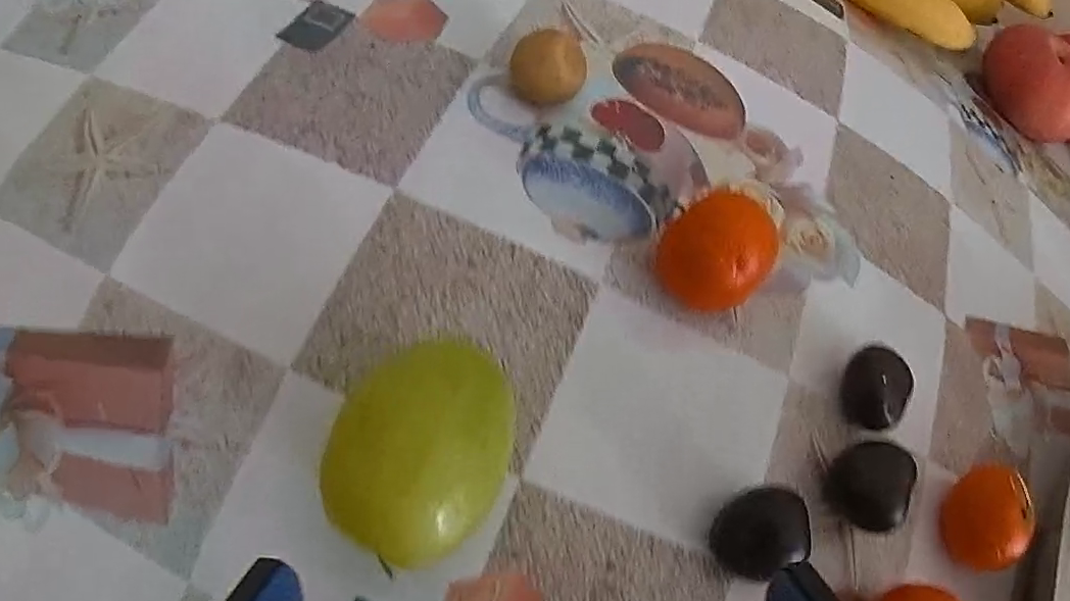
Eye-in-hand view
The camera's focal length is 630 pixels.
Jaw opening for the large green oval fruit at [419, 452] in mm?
40
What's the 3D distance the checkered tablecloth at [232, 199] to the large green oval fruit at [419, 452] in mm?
105
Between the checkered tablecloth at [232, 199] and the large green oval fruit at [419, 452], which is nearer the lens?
large green oval fruit
